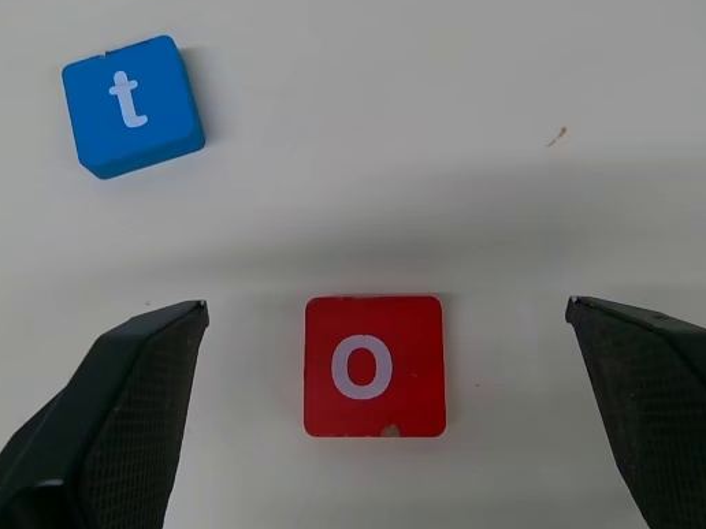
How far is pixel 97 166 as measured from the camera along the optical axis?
5.36 inches

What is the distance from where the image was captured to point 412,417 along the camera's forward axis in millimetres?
117

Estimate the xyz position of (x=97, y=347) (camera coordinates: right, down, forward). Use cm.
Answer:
(-3.5, 1.1, 7.2)

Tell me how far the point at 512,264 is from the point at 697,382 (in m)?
0.069

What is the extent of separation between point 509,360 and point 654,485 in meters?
0.054

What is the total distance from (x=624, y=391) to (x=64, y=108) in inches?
6.07

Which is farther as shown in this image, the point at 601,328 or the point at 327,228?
the point at 327,228

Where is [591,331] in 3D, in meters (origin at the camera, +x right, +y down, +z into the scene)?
(0.043, 0.012, 0.098)

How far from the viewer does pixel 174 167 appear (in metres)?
0.144

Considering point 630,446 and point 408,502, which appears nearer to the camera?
point 630,446

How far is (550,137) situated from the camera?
0.477ft

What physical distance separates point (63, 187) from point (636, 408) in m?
0.143

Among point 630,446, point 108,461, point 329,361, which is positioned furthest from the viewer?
point 329,361

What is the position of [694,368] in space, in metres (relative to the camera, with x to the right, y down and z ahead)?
(0.043, 0.013, 0.069)

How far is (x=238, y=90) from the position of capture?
149 mm

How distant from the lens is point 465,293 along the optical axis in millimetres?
134

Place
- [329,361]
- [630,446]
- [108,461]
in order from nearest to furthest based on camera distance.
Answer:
[108,461] < [630,446] < [329,361]

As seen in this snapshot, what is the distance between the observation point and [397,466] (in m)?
0.124

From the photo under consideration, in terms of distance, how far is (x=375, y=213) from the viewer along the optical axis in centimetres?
14.0

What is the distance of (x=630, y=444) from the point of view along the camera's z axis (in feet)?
0.274

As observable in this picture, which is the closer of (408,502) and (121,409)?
(121,409)
